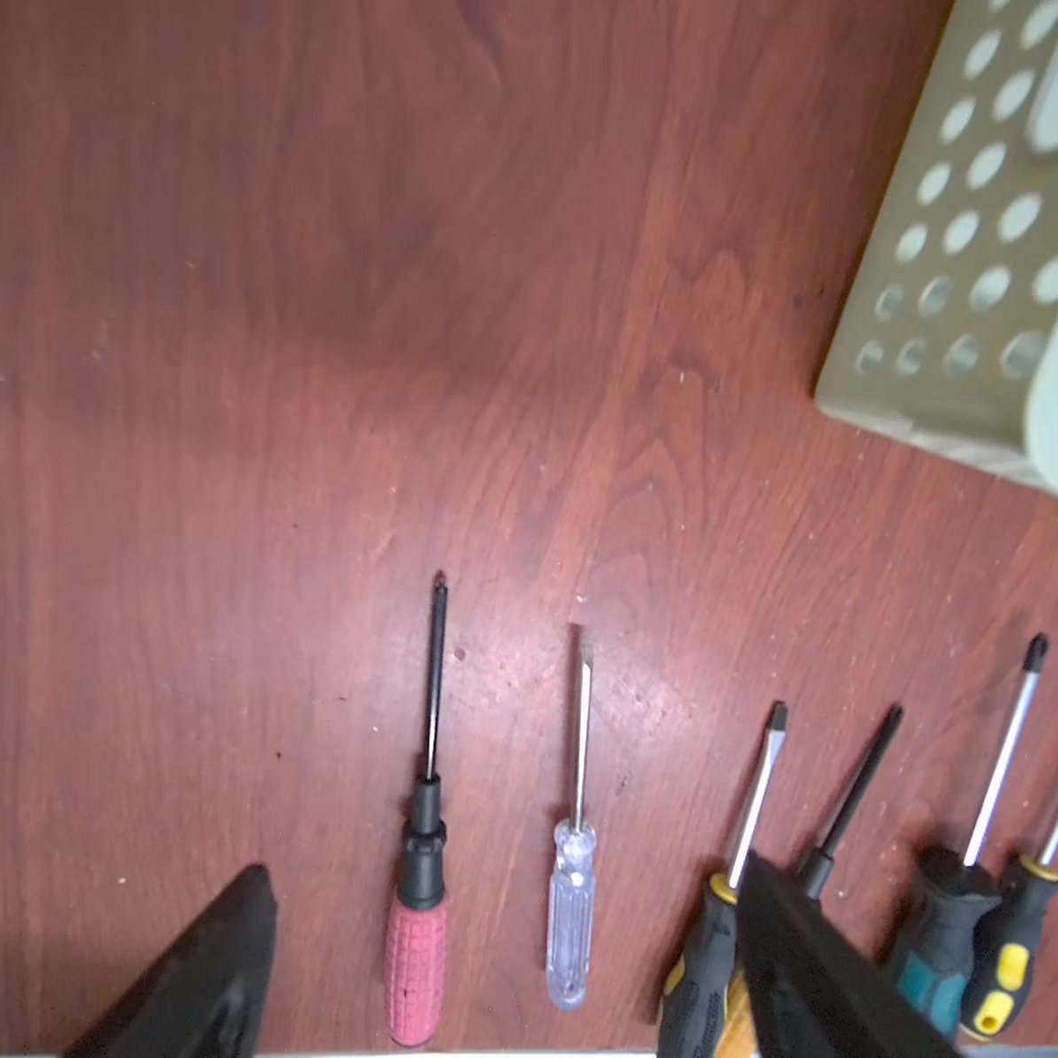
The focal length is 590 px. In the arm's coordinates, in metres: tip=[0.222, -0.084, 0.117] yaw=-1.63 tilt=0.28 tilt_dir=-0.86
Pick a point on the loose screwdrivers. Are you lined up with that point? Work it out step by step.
Loose screwdrivers: at (416, 962)
Where the gripper would land: (449, 613)
Error right in the picture: about -0.017 m
Error up in the picture: about -0.117 m
Picture right, in the arm's axes = (cos(yaw), sin(yaw)) = (cos(-1.63), sin(-1.63)) = (-0.059, -0.998)
Picture up, in the arm's axes = (-sin(yaw), cos(yaw)) = (0.998, -0.059)
Move = error right * picture right + error up * picture up = -0.017 * (-0.059, -0.998) + (-0.117) * (0.998, -0.059) = (-0.116, 0.024) m
Target = tip + move = (0.222, -0.084) + (-0.116, 0.024) = (0.106, -0.060) m
Length of the move = sqrt((-0.116)^2 + 0.024^2) = 0.118 m
Lined up (within 0.02 m)? 0.118 >= 0.02, so no
